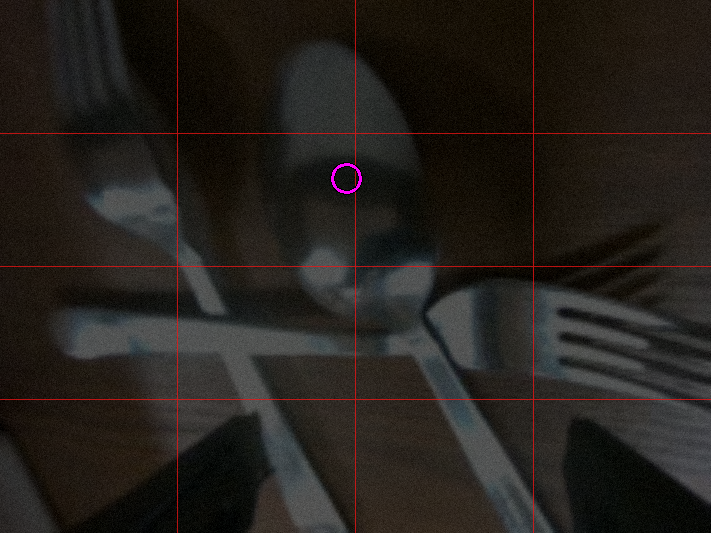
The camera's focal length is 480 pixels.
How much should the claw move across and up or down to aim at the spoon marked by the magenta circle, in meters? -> left 0.01 metres, then up 0.05 metres
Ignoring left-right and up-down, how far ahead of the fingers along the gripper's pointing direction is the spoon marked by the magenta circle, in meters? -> 0.03 metres
